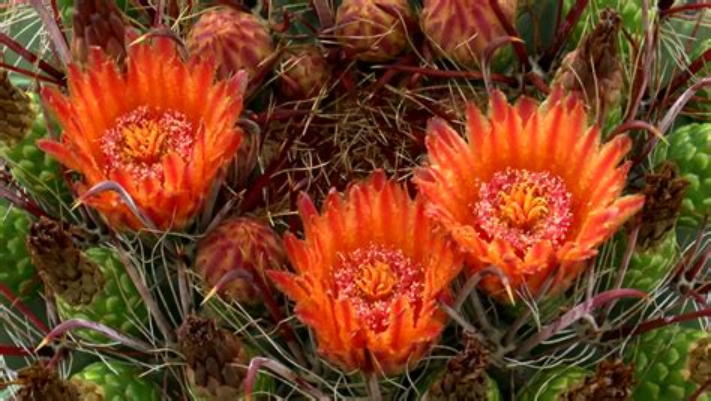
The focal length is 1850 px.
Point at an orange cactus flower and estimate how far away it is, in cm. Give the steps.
Location: (528, 189)
Endpoints: (420, 168), (633, 214)
Apparent size = sqrt((633 - 420)^2 + (214 - 168)^2) = 218 px
Real size ≈ 5.7 cm
Depth = focal length * real size / apparent size = 1850 * 5.7 / 218 = 48.4 cm
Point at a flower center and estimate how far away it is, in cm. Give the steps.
Location: (524, 208)
Endpoints: (474, 205), (570, 212)
Apparent size = sqrt((570 - 474)^2 + (212 - 205)^2) = 96 px
Real size ≈ 2.5 cm
Depth = focal length * real size / apparent size = 1850 * 2.5 / 96 = 48.2 cm
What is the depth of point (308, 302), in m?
0.466
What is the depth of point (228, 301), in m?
0.495
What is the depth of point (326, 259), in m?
0.481
